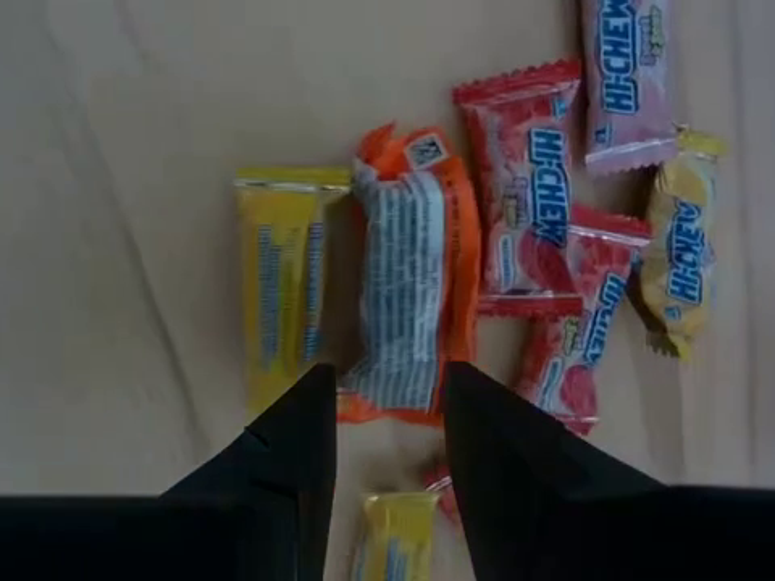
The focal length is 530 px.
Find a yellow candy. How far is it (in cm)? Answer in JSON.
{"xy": [675, 275], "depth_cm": 13.3}
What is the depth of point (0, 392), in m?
0.119
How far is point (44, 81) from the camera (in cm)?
10.6
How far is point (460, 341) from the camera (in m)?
0.123
